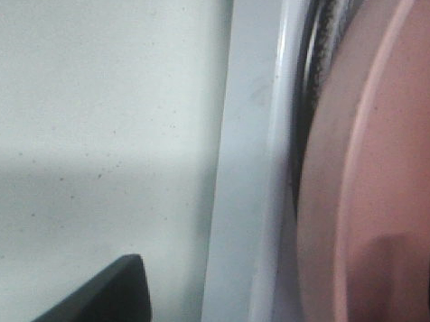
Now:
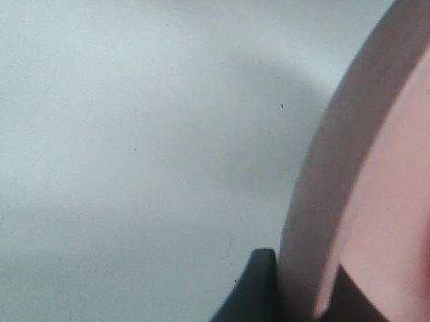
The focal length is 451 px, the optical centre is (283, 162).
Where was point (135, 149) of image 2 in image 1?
out of view
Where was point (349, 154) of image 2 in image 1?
moved
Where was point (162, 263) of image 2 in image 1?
out of view
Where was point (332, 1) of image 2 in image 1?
out of view
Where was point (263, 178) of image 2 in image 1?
out of view
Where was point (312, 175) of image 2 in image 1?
moved
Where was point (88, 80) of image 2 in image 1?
out of view
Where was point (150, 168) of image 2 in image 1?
out of view
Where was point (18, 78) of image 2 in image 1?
out of view
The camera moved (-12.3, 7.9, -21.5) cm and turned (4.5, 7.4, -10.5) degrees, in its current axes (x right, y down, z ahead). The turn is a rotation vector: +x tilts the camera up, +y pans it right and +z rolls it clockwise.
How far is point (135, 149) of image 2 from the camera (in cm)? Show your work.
In image 1: out of view, so can't triangulate
Depth ≈ 23.3 cm
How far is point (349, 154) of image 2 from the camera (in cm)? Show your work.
In image 1: it moved, so can't triangulate
Depth ≈ 8.5 cm
